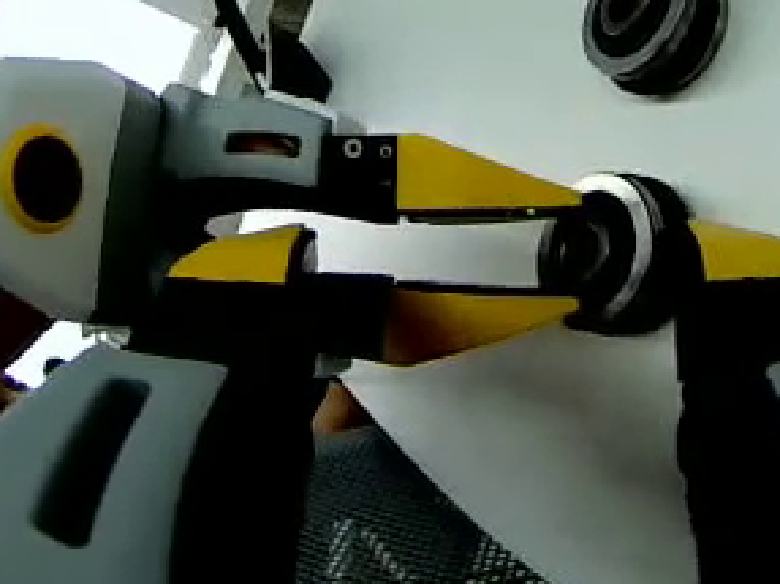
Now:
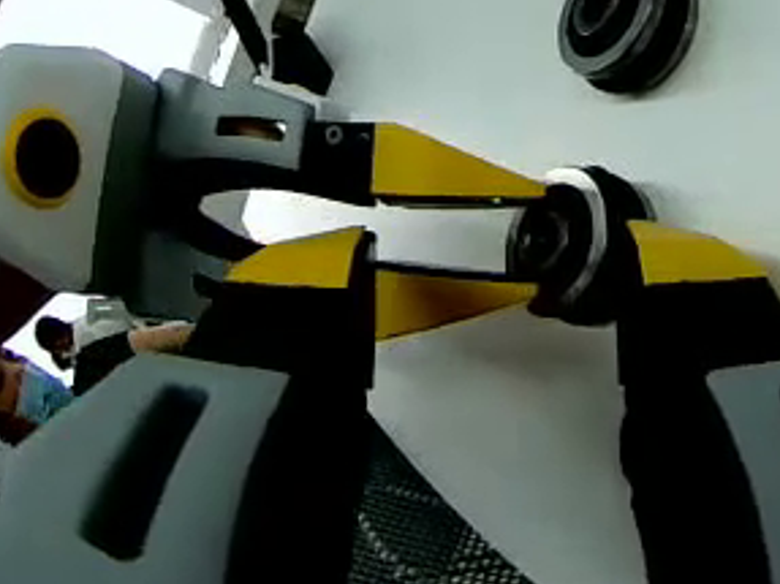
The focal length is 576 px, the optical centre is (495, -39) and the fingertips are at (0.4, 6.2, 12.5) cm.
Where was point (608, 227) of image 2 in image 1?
[653, 233]
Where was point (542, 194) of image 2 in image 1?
[577, 202]
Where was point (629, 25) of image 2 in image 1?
[660, 24]
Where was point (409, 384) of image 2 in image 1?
[430, 404]
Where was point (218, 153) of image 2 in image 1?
[228, 171]
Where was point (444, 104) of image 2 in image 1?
[452, 109]
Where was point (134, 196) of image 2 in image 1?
[140, 219]
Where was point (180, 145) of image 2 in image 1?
[188, 163]
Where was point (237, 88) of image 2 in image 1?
[244, 101]
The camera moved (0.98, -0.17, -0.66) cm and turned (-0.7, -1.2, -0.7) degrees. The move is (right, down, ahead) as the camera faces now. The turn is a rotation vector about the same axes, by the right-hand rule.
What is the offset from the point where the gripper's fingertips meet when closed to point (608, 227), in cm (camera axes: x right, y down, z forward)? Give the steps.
In image 1: (653, 233)
Lens distortion: too large to triangulate
Estimated depth ~ 12.4 cm
Right of the camera ~ 2.7 cm
Down from the camera ~ 6.3 cm
Offset = (right, down, depth) - fingertips = (2.7, 6.3, 12.4) - (0.4, 6.2, 12.5) = (2.3, 0.1, -0.1) cm
Between the fingers? maybe
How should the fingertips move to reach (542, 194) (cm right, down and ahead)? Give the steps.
In image 1: (577, 202)
Lens distortion: large, but it has little effect on this depth
With the camera's turn undone = (577, 202) rotated by (0.7, 1.2, 0.7) degrees = (586, 196)
Disparity in x = 586 - 542 = 44 px
Pixels from centre = 586 - 495 = 91 px
Depth = (focal length * move right - pixels from centre * move ahead) / disparity = (576 * 0.98 - 91 * (-0.66)) / 44 = (564.48 - (-60.06)) / 44 = 624.54 / 44 = 14.2 cm
Right of the camera ~ 1.2 cm
Down from the camera ~ 6.1 cm
Offset = (right, down, depth) - fingertips = (1.2, 6.1, 14.2) - (0.4, 6.2, 12.5) = (0.8, -0.1, 1.7) cm
Between the fingers? no
